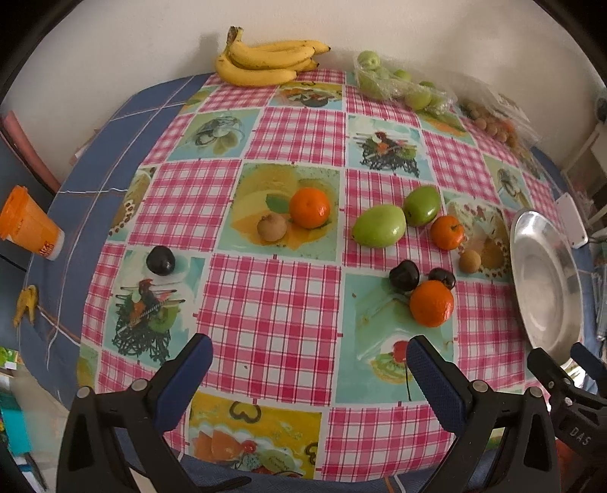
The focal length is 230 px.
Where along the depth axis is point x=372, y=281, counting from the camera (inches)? The range from the camera to point x=372, y=281 is 8.1in.
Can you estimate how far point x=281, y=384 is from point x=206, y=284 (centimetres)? The straight-line distance between point x=206, y=284 and point x=281, y=384 is 11.0cm.
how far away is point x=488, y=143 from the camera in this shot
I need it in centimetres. From the viewpoint of this photo, point x=488, y=143 is 30.1cm away.
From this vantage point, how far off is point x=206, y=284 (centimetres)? From the viewpoint of this photo, point x=206, y=284 is 20.0cm away.
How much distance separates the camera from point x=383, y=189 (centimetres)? From where the picture was taken, point x=383, y=189 is about 24.3cm away.
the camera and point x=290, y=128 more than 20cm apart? Yep
